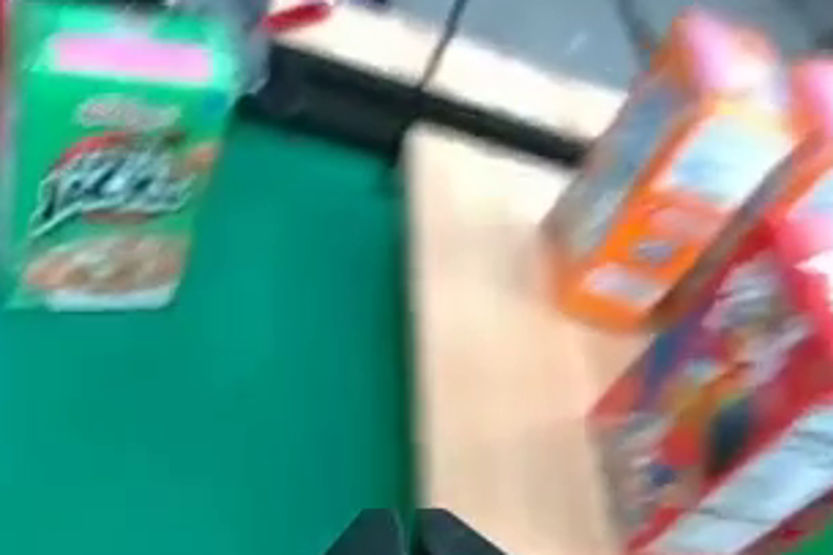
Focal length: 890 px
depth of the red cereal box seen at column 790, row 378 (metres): 0.278
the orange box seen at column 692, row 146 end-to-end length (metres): 0.138
